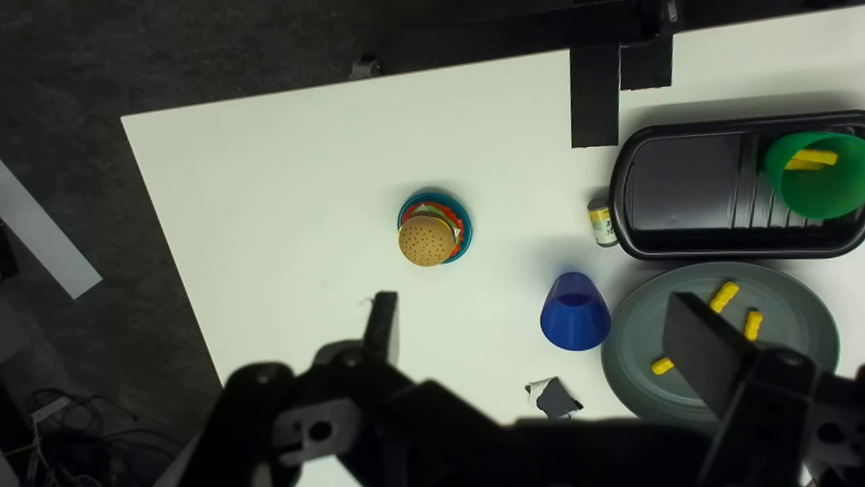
**Question:** If the blue cup seen at (575, 313) is struck on the side facing toward the green cup seen at (821, 193), which way does it get knocked from the camera's view, right or left?
(1) left (2) right
**Answer:** 1

**Question:** Reading the photo left to right like a line of English text, do you come to the green cup seen at (821, 193) after or before the photo's centre?
(1) after (2) before
**Answer:** 1

